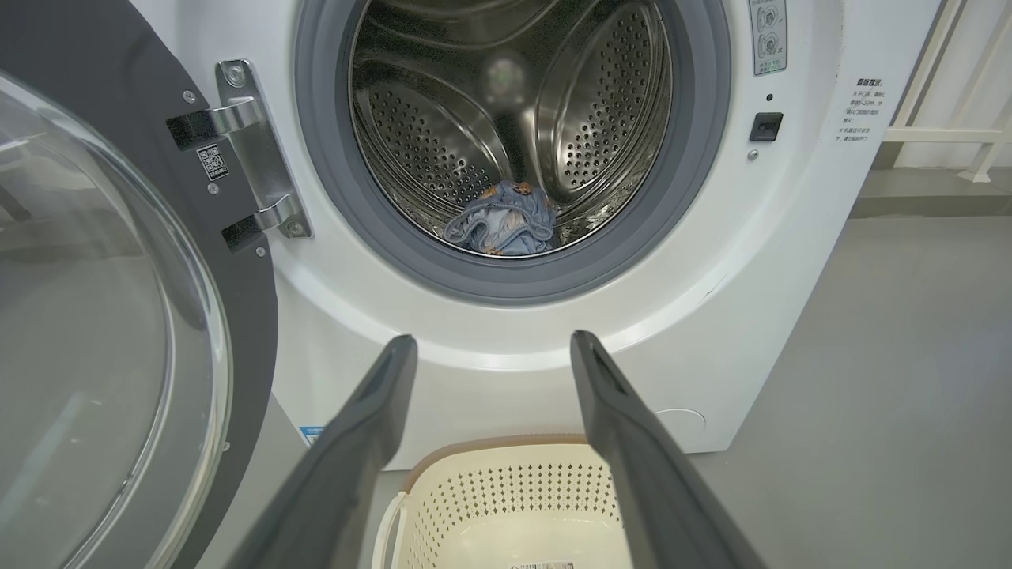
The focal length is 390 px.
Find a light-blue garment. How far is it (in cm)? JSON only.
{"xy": [504, 226], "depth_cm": 46.1}
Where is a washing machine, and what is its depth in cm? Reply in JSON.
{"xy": [254, 145], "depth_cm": 26.6}
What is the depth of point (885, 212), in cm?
108.8
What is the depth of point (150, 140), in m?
0.193
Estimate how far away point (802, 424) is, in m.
0.550
